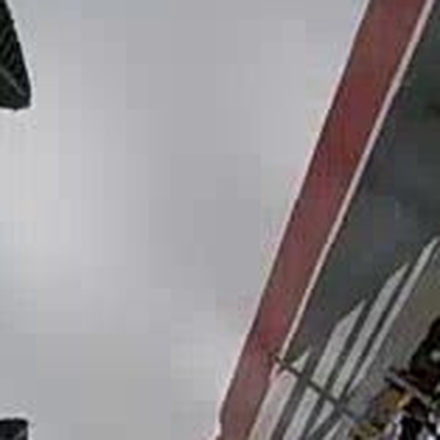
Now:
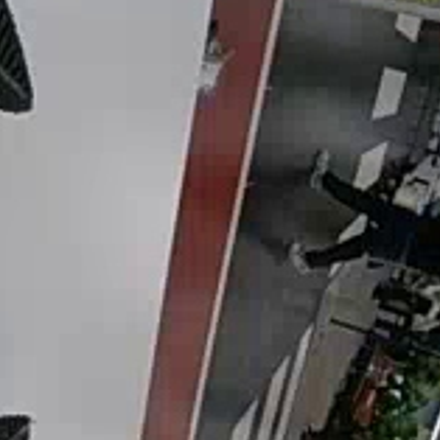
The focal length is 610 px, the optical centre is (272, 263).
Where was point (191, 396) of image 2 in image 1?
[303, 284]
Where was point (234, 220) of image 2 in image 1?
[380, 115]
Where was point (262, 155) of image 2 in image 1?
[425, 51]
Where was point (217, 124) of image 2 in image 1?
[384, 12]
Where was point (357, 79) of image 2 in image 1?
out of view
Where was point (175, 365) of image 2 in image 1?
[293, 252]
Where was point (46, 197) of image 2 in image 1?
[201, 95]
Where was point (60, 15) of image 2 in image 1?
out of view
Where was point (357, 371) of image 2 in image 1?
out of view
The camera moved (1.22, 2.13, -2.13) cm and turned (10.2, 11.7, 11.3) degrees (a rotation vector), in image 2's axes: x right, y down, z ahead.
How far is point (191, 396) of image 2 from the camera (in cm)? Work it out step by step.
Match in image 1: (303, 284)
Lens distortion: small
Without the rotation = (303, 284) rotated by (-10.2, -11.7, -11.3) degrees = (192, 401)
Parallax in y = 401 − 396 = 5 px, too small to triangulate
Depth by eye ≈ 379.8 cm
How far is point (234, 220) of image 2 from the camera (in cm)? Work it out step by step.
Match in image 1: (380, 115)
Lens distortion: small
Without the rotation = (380, 115) rotated by (-10.2, -11.7, -11.3) degrees = (234, 222)
Parallax in y = 222 − 220 = 2 px, too small to triangulate
Depth by eye ≈ 349.8 cm
